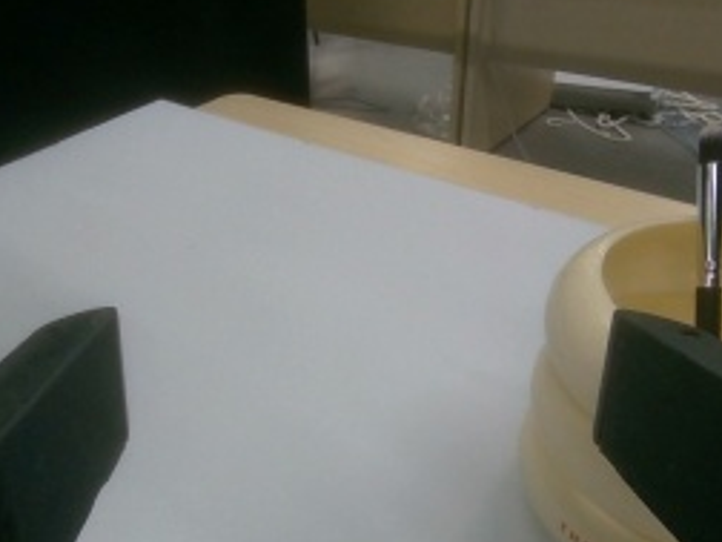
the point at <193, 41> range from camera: 46.2 inches
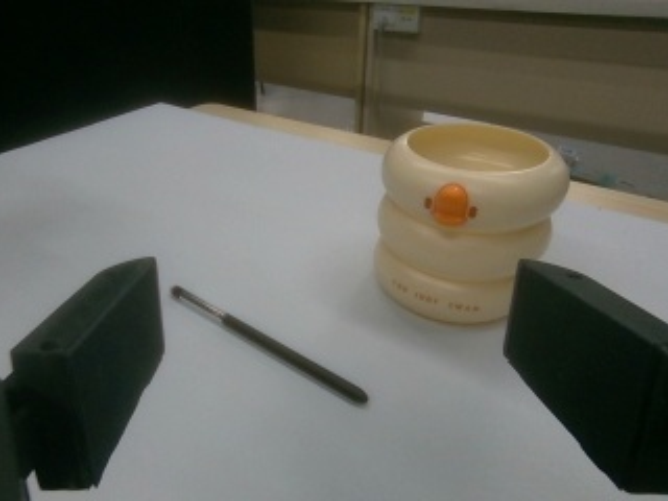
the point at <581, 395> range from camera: 3.1 inches
